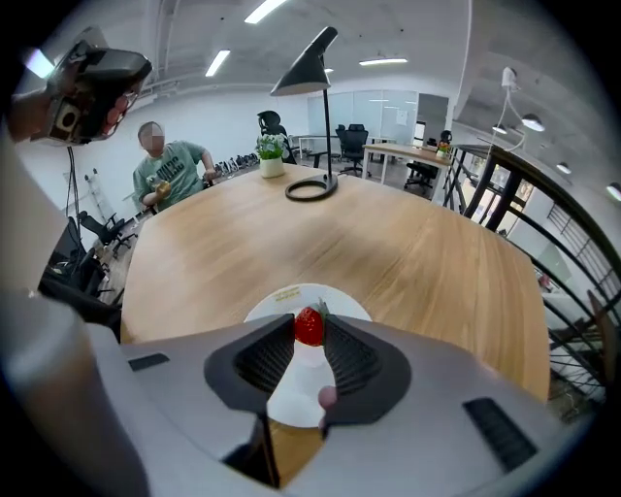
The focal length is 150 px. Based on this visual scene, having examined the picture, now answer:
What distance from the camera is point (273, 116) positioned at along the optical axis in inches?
40.35

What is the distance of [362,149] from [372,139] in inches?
77.18

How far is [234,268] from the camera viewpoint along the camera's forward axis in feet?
0.73

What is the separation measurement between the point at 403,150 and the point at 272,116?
1386 millimetres

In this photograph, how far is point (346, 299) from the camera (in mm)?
166

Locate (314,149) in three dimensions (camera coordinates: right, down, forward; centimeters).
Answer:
(10.3, -357.4, 484.9)

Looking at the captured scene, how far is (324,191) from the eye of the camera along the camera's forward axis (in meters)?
0.40

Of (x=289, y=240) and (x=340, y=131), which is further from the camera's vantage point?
(x=340, y=131)

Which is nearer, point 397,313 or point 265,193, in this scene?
point 397,313

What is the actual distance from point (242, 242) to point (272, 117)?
1383 millimetres

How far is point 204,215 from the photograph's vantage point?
0.38 metres

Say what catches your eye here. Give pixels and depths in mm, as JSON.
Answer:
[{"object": "strawberry", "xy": [309, 326], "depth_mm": 105}]

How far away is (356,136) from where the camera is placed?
8.526 feet

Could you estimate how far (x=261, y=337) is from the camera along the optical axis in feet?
0.23

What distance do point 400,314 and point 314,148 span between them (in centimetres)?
595.4

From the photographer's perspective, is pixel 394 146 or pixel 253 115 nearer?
pixel 394 146

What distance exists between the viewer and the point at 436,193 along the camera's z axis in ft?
4.18

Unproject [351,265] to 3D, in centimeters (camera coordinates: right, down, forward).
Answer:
(6.1, 3.2, 21.8)
